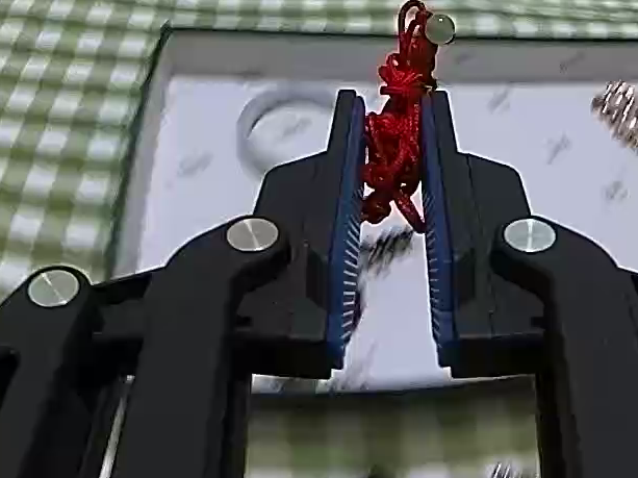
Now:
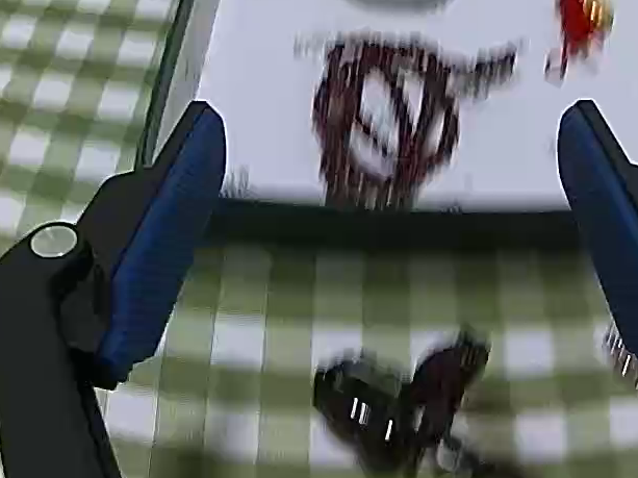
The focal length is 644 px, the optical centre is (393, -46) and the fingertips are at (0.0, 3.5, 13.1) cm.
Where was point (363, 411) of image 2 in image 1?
out of view
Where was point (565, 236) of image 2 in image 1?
[459, 393]
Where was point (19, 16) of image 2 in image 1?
out of view
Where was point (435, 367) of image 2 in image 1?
out of view
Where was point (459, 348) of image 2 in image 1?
out of view
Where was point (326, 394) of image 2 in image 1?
out of view
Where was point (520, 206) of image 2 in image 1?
[420, 372]
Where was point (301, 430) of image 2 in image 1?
out of view
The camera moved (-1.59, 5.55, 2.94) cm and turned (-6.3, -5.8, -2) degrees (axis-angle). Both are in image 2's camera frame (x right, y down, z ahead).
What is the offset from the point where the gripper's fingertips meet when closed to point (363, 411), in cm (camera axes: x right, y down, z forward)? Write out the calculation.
In image 1: out of view, so can't triangulate
Depth ≈ 13.6 cm
Right of the camera ≈ -0.8 cm
Down from the camera ≈ 11.9 cm
Offset = (right, down, depth) - fingertips = (-0.8, 11.9, 13.6) - (0.0, 3.5, 13.1) = (-0.8, 8.4, 0.5) cm
Between the fingers? no
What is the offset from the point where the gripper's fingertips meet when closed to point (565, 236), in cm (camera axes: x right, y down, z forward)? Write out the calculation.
In image 1: (459, 393)
Lens distortion: too large to triangulate
Depth ≈ 18.3 cm
Right of the camera ≈ 5.4 cm
Down from the camera ≈ 8.9 cm
Offset = (right, down, depth) - fingertips = (5.4, 8.9, 18.3) - (0.0, 3.5, 13.1) = (5.4, 5.4, 5.2) cm
Between the fingers? no
